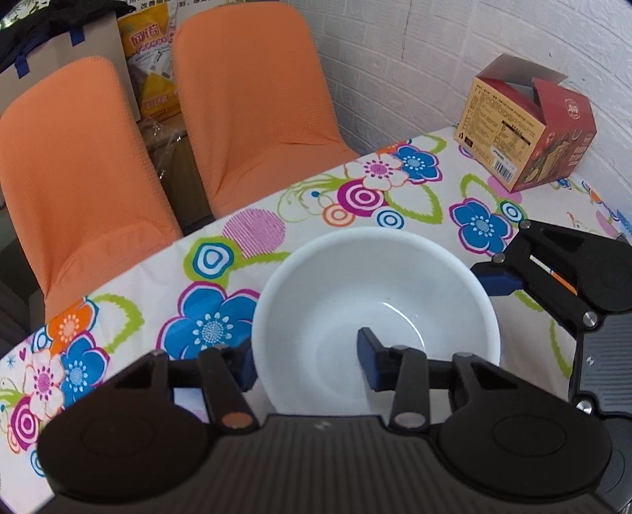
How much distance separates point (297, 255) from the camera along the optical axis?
0.466 feet

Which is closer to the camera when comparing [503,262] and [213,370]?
[213,370]

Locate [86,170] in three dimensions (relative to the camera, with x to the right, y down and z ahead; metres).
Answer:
(-0.478, -0.184, 0.420)

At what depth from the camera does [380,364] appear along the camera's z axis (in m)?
0.11

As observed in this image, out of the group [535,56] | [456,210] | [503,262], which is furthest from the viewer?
[535,56]

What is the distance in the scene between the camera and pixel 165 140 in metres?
0.71

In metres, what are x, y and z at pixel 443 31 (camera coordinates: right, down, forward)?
(0.255, -0.501, 0.451)

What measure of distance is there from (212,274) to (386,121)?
2.322ft

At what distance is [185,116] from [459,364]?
2.153ft

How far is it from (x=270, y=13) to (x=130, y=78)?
471mm

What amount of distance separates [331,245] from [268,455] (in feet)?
0.36

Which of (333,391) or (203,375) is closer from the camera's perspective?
(203,375)

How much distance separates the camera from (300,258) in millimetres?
142

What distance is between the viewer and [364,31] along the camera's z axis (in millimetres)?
609

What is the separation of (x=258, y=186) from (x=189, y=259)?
44.5 cm

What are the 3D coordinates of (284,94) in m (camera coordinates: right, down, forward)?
(-0.100, -0.411, 0.629)

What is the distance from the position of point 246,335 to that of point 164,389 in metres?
0.14

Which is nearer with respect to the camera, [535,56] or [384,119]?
[535,56]

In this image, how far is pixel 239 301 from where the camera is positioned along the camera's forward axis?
0.22 m

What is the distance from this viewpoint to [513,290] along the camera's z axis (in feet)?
0.43

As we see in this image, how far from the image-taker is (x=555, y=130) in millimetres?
246

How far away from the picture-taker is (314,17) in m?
0.71

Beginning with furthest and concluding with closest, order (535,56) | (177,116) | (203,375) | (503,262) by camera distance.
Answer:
(177,116) > (535,56) > (503,262) > (203,375)
